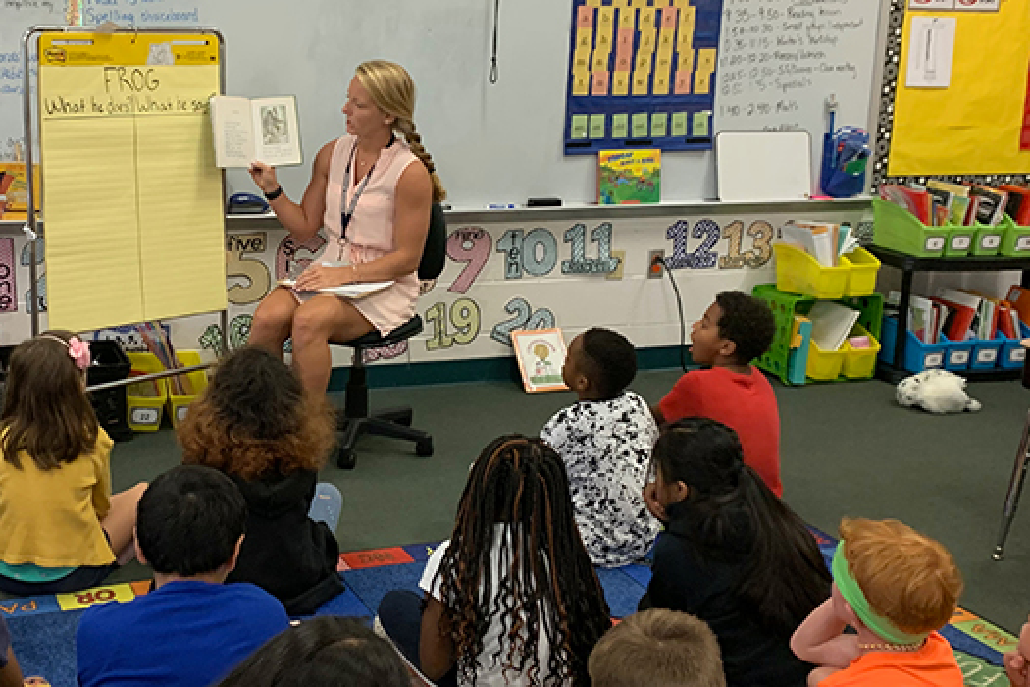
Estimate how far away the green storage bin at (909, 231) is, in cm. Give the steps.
Endpoints: (872, 220), (946, 242)
Physical size ≈ 32.9 cm
Size in pixels = √((946 - 872)² + (242 - 220)²) = 77 px
Focal length ≈ 1320 px
Depth = focal length · physical size / size in pixels = 1320 · 32.9 / 77 = 564.0 cm
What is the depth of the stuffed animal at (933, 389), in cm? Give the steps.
Endpoints: (896, 402), (979, 402)
Physical size ≈ 33.2 cm
Size in pixels = 979 - 896 = 83 px
Depth = focal length · physical size / size in pixels = 1320 · 33.2 / 83 = 528.0 cm
